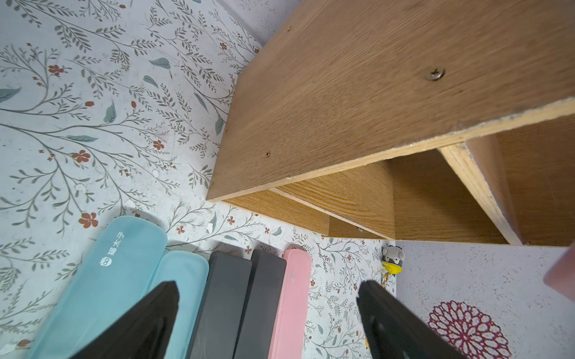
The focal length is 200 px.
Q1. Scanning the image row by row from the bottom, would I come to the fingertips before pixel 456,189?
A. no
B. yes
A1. B.

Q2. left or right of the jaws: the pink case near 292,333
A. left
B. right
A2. B.

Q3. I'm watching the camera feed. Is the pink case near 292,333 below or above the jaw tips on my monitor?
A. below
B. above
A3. A.

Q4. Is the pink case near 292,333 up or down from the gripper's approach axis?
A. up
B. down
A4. B.

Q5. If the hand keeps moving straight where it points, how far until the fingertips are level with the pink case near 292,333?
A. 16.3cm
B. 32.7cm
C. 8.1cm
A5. A.

